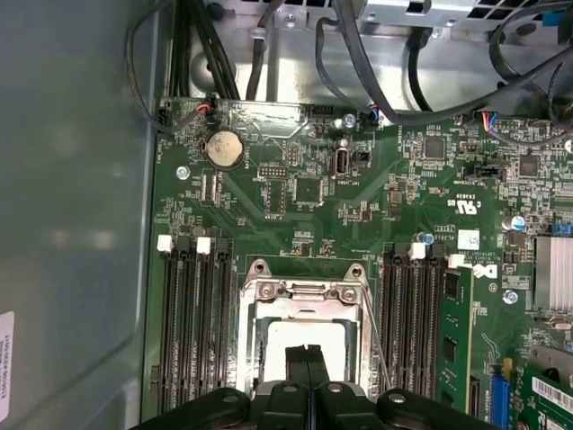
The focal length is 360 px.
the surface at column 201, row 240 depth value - 0.185 metres
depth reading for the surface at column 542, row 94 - 0.209 metres
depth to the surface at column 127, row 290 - 0.179 metres
